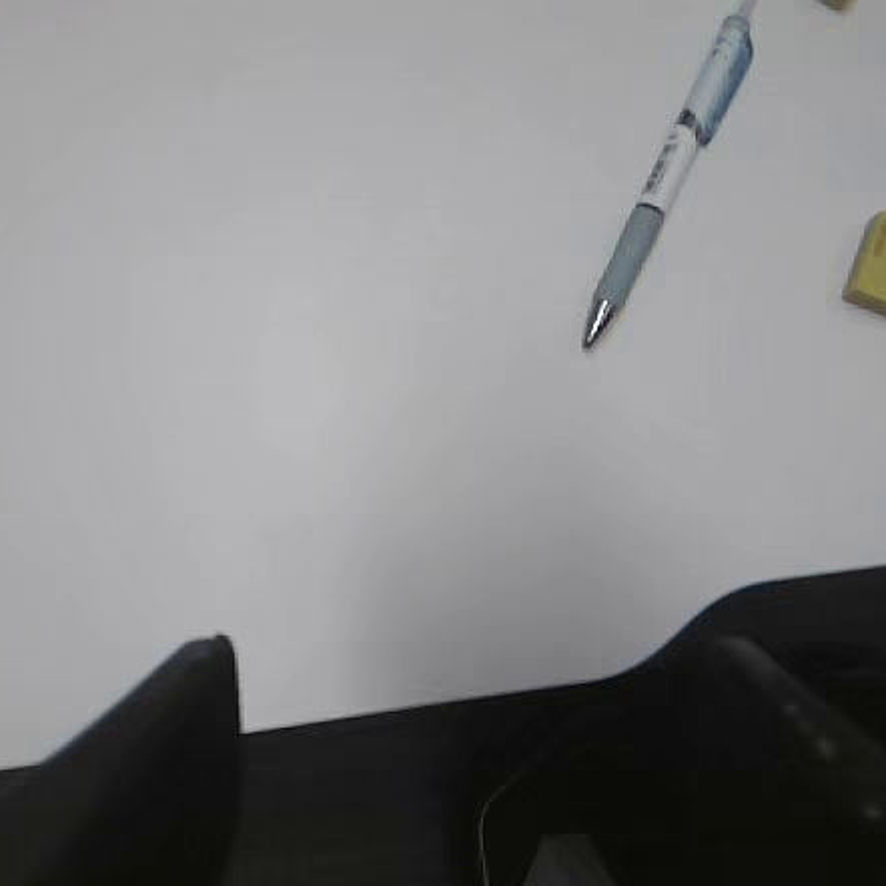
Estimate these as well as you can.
**Move the jaws to point at the pen located at (724, 71): how far each way?
Options: right: 10 centimetres / down: 7 centimetres | left: 10 centimetres / up: 7 centimetres | right: 10 centimetres / up: 7 centimetres | left: 10 centimetres / down: 7 centimetres**
right: 10 centimetres / up: 7 centimetres

**How far forward is the pen located at (724, 71), measured from the fingertips along where the gripper points?
Options: 28 centimetres | 59 centimetres | 122 centimetres**
28 centimetres

